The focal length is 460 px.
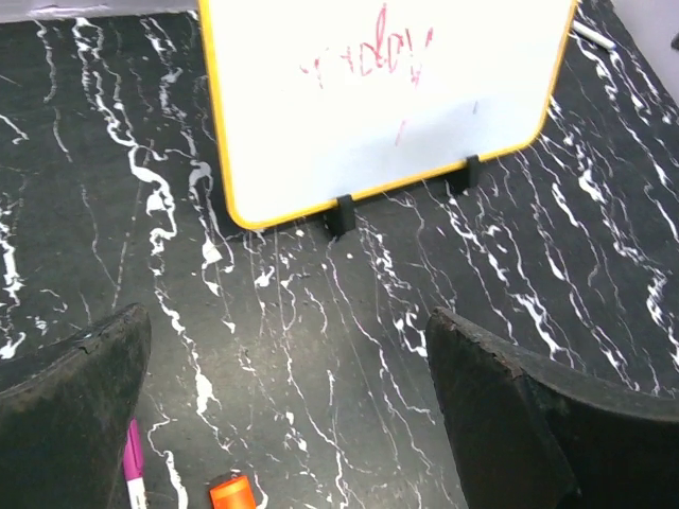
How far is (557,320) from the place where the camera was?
0.469m

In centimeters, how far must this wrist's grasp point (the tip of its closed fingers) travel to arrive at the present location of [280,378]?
22.0

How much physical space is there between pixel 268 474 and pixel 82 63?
0.377 metres

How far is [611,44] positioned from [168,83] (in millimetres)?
600

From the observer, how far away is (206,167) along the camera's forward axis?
0.392 m

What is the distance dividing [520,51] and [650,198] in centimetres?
28.8

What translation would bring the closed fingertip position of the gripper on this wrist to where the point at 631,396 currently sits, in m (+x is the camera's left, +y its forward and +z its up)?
(-0.069, -0.062, -0.006)

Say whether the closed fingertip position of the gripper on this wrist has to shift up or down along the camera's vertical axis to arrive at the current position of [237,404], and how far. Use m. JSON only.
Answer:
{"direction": "down", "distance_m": 0.092}

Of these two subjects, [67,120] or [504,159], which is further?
[504,159]

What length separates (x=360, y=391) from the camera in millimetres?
371

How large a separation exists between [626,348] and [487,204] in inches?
7.87

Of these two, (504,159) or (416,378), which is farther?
(504,159)

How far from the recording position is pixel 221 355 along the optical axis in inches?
13.46

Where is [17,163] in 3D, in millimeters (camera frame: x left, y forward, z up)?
(252, 334, 71)

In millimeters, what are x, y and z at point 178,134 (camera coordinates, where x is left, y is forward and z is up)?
(142, 394, 106)

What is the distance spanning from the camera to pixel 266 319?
364 mm

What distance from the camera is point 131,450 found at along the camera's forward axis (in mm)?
289

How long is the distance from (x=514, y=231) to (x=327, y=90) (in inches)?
10.22

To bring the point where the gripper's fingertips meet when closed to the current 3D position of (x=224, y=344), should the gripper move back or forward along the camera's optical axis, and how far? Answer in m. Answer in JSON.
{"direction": "forward", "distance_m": 0.197}

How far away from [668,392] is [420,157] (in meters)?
0.346

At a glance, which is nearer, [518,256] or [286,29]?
[286,29]

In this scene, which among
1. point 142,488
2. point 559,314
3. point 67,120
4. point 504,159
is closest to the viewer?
point 142,488

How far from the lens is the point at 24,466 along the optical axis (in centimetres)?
7.5

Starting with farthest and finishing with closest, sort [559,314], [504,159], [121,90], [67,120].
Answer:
[504,159], [559,314], [121,90], [67,120]

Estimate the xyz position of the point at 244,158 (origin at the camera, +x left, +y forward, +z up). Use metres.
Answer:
(0.069, 0.328, 0.069)

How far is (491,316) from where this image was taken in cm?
44.3

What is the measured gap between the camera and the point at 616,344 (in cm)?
48.5
